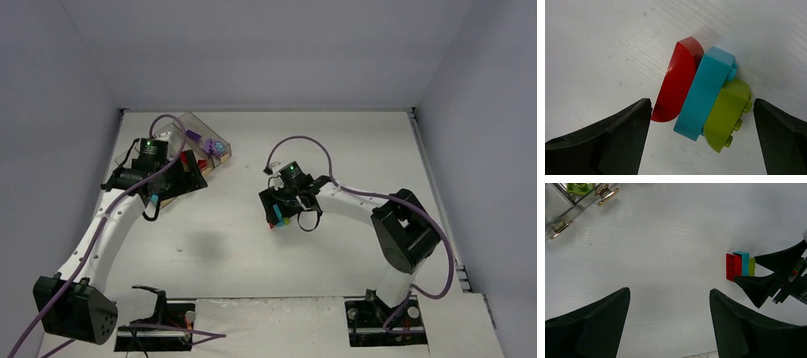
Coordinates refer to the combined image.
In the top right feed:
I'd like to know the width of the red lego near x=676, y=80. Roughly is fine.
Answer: 18 millimetres
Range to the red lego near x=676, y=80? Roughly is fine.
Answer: 139 millimetres
